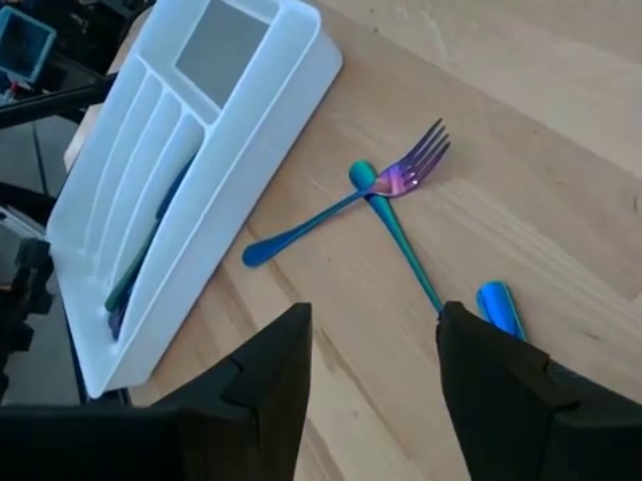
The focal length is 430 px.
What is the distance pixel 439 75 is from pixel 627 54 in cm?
10.7

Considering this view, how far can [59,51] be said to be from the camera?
232.9cm

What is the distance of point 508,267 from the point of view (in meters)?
0.23

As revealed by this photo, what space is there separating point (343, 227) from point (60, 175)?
3.40 m

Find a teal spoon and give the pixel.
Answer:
(389, 218)

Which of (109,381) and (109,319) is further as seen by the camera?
(109,319)

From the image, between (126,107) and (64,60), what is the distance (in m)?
2.29

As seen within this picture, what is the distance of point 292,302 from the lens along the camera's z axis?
1.077ft

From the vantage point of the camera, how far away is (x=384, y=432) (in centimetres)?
25.5

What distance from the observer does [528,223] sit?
227 millimetres

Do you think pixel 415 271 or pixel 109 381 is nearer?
pixel 415 271

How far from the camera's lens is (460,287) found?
0.24 m

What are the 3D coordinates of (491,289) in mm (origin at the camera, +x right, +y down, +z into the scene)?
(90, 26, 226)

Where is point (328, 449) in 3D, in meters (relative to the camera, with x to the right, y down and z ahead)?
(0.005, 0.135, 0.279)

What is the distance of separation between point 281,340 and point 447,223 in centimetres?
19.9

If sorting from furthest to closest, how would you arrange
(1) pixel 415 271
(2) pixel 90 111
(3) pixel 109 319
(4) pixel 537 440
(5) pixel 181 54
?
(2) pixel 90 111
(5) pixel 181 54
(3) pixel 109 319
(1) pixel 415 271
(4) pixel 537 440

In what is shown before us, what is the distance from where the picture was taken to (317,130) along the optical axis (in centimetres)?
35.2

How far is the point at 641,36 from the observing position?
21.1cm
